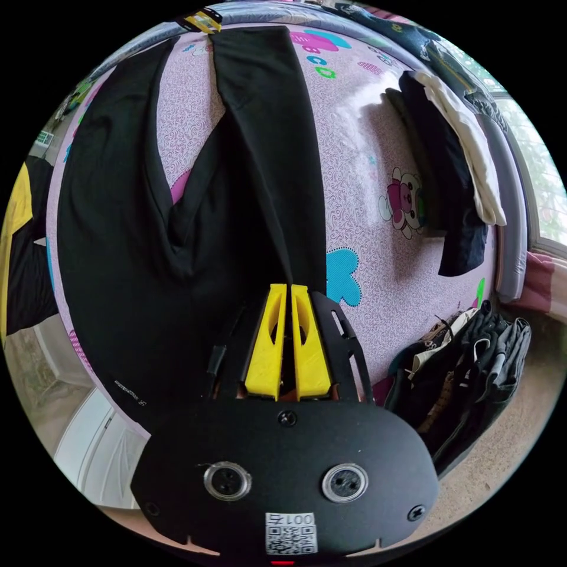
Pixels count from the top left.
Am I right that the spot at pixel (x=192, y=229) is closer to the camera than the spot at pixel (x=414, y=201), or not?
Answer: Yes.
What is the depth value of the spot at pixel (x=199, y=221)? Round it. Use a full sentence.
Answer: The spot at pixel (x=199, y=221) sits 14 centimetres from the camera.
What depth would a depth sensor at the camera report for the spot at pixel (x=337, y=286)? Round it. Use a full sentence.
Answer: The camera is separated from the spot at pixel (x=337, y=286) by 21 centimetres.
